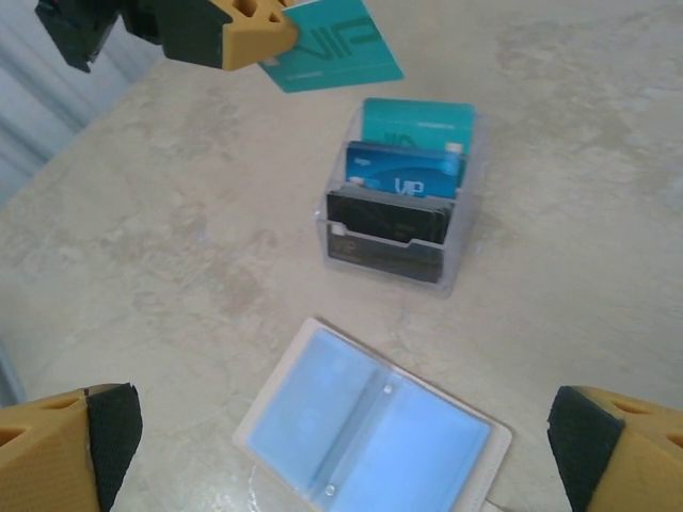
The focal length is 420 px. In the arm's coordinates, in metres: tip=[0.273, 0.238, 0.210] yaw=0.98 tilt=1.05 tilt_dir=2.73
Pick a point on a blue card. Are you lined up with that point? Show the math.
Blue card: pixel (403, 171)
Where the gripper would land if lowered vertically: (436, 473)
Offset right in the picture ≈ 0.003 m
Offset up in the picture ≈ 0.192 m
Picture right, in the arm's axes = (cos(yaw), sin(yaw)) = (cos(0.98), sin(0.98)) = (0.557, 0.830)
Picture up, in the arm's axes = (-sin(yaw), cos(yaw)) = (-0.830, 0.557)
Move = offset right × picture right + offset up × picture up = 0.003 × (0.557, 0.830) + 0.192 × (-0.830, 0.557) = (-0.158, 0.109) m
New position = tip + move = (0.273, 0.238) + (-0.158, 0.109) = (0.115, 0.347) m
Distance to move = √((-0.158)² + 0.109²) = 0.192 m
Lined up (within 0.02 m)? 0.192 ≥ 0.02, so no
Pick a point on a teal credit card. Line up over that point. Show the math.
Teal credit card: pixel (339, 50)
Where the gripper would land if lowered vertically: (436, 473)
Offset right in the picture ≈ -0.010 m
Offset up in the picture ≈ 0.180 m
Picture right, in the arm's axes = (cos(yaw), sin(yaw)) = (cos(0.98), sin(0.98)) = (0.557, 0.830)
Picture up, in the arm's axes = (-sin(yaw), cos(yaw)) = (-0.830, 0.557)
Move = offset right × picture right + offset up × picture up = -0.010 × (0.557, 0.830) + 0.180 × (-0.830, 0.557) = (-0.155, 0.092) m
New position = tip + move = (0.273, 0.238) + (-0.155, 0.092) = (0.118, 0.330) m
Distance to move = √((-0.155)² + 0.092²) = 0.180 m
Lined up before the move (within 0.02 m)? 0.180 ≥ 0.02, so no
